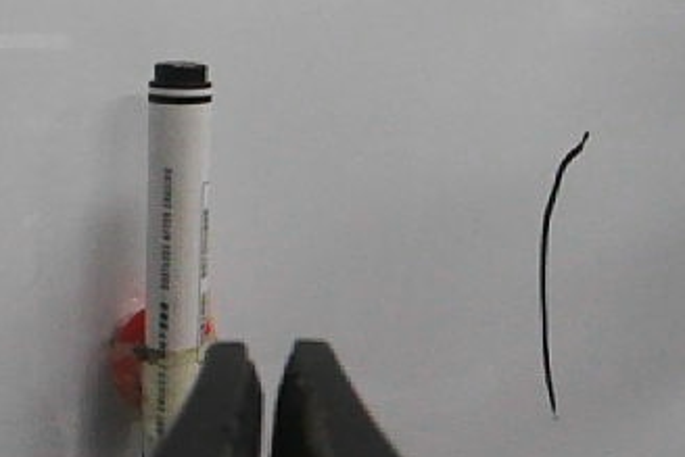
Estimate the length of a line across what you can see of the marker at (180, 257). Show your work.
Physical size ≈ 1.4 cm
Edge pixels: (147, 257), (208, 258)
Apparent size = √((208 - 147)² + (258 - 257)²) = 61 px
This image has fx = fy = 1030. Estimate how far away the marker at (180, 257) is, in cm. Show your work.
Distance from the camera = focal length · physical size / apparent size = 1030 · 1.4 / 61 = 23.6 cm
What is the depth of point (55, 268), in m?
0.26
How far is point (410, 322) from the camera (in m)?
0.33
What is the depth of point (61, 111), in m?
0.25
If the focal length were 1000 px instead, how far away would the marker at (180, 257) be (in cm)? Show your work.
Distance from the camera = focal length · physical size / apparent size = 1000 · 1.4 / 61 = 23.0 cm
